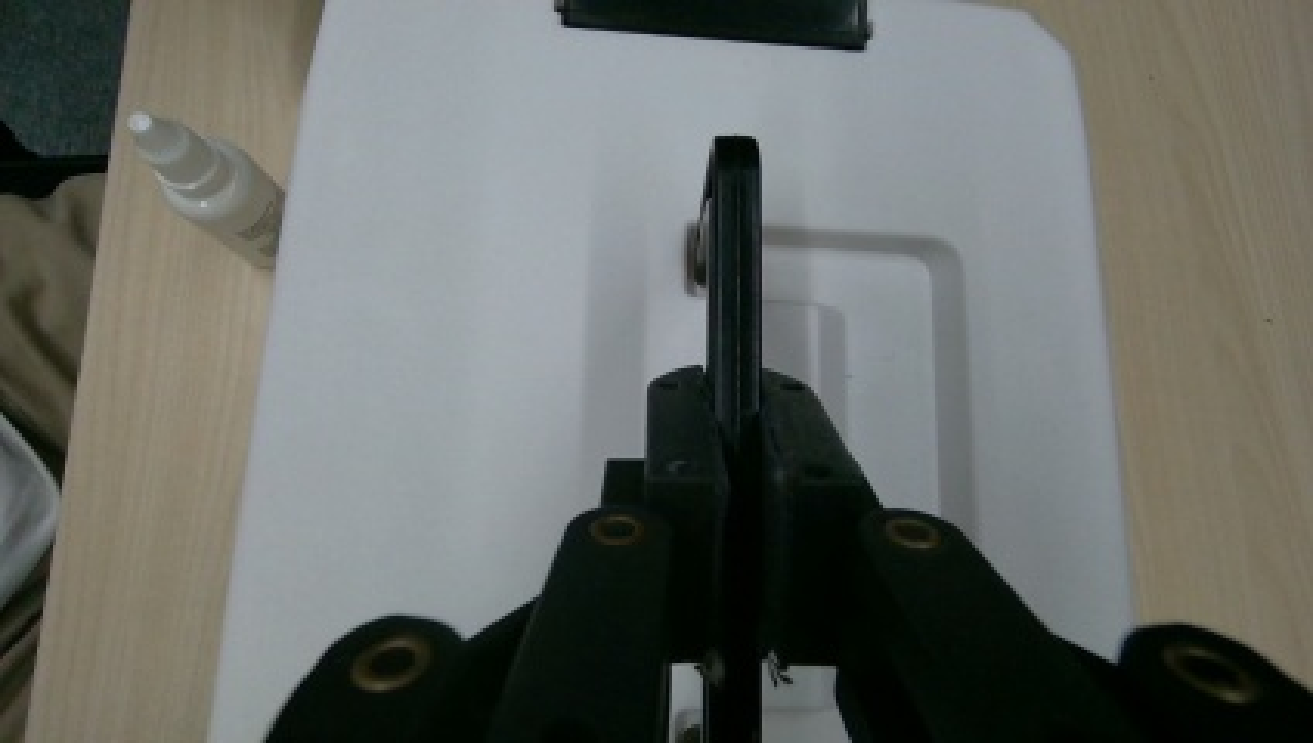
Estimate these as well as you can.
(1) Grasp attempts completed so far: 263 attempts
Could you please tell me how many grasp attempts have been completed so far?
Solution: 263 attempts
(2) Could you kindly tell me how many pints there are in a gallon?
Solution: 8 pints
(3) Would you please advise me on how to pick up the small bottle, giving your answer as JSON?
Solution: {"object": "small translucent bottle", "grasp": "around the middle of the body", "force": "gentle", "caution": "avoid squeezing hard, as it may hold liquid"}
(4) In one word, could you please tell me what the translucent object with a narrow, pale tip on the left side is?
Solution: Bottle
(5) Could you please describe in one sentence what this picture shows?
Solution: A black robotic gripper holds a thin, dark, flat object on edge above a white surface on a light wooden table, with a small translucent bottle off to the left.
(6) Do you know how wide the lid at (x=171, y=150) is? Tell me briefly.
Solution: That'd be about 1.6 cm.
